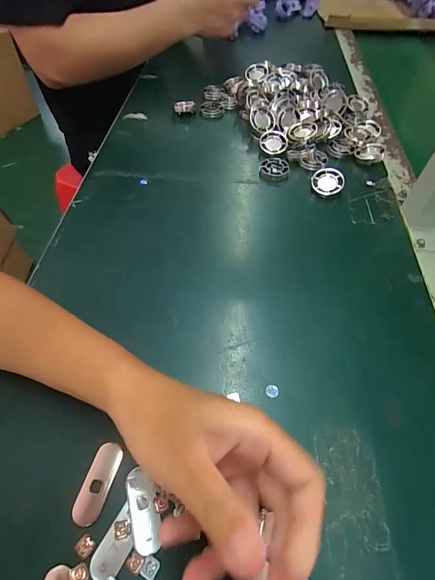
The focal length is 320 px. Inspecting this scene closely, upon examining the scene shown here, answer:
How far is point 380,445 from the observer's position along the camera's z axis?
241 millimetres

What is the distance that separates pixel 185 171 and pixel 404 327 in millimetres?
315

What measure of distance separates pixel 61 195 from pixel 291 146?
0.705 meters

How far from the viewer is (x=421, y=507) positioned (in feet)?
0.718

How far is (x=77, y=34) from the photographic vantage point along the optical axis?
0.521 metres

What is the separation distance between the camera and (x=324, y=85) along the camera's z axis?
0.559 meters

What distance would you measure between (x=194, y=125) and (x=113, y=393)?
450 mm

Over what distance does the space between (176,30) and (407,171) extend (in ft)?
1.519

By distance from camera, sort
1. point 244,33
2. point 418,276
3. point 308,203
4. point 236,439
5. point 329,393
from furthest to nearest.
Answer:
point 244,33 → point 308,203 → point 418,276 → point 329,393 → point 236,439

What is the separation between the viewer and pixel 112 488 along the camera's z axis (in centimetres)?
22.4

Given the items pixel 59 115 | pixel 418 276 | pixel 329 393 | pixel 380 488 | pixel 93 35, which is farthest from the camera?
pixel 59 115

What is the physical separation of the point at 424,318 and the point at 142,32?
0.638m

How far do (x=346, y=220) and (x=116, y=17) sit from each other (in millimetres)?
516

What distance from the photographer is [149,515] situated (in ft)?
0.707

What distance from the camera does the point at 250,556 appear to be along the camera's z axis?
118 mm

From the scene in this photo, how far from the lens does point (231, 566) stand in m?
0.118

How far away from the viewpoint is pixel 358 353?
27.8 cm

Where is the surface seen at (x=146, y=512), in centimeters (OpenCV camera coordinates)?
(-4.8, 14.9, 21.7)

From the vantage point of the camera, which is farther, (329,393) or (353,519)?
(329,393)

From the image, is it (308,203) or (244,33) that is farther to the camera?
(244,33)

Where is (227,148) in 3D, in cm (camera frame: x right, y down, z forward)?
(1.4, -19.8, 45.3)

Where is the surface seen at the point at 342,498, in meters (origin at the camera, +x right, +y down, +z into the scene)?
(0.086, 0.143, 0.222)

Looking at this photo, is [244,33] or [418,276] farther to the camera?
[244,33]
